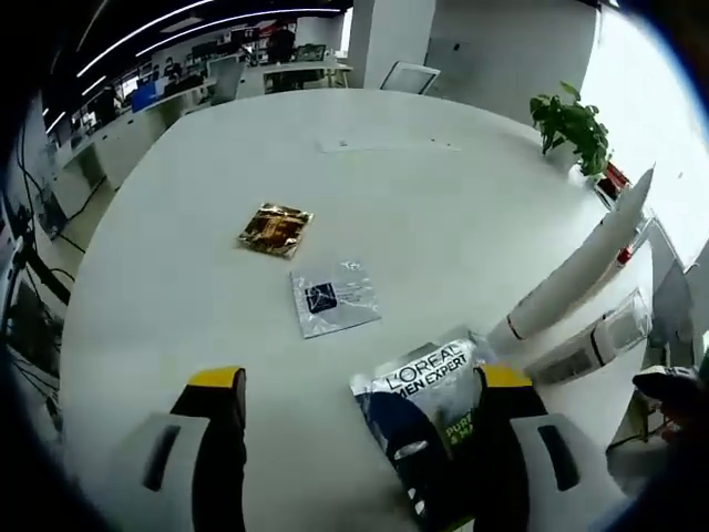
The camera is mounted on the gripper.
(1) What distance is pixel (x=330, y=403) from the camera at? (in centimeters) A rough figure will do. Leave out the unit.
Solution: 14
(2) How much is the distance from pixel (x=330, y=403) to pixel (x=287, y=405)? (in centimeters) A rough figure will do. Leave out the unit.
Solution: 3
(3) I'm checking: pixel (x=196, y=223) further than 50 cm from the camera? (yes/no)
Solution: no
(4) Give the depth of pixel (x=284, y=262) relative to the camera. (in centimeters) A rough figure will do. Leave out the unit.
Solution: 21
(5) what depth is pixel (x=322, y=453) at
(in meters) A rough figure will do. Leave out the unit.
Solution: 0.12
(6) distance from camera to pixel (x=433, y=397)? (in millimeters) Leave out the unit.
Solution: 142
